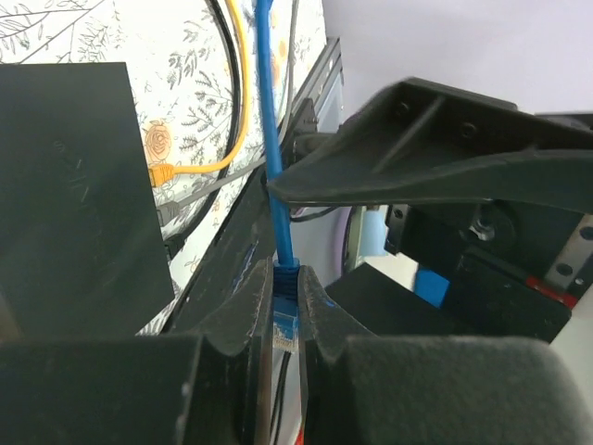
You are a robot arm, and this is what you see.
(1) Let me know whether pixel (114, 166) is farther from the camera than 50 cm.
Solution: No
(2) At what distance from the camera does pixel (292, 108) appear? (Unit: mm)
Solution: ~505 mm
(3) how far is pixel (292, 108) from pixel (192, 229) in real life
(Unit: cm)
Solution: ~27.5 cm
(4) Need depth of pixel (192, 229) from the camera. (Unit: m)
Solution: ~0.303 m
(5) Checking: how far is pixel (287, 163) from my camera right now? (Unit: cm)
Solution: ~49.5 cm
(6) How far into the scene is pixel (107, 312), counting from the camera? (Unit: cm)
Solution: ~20.6 cm
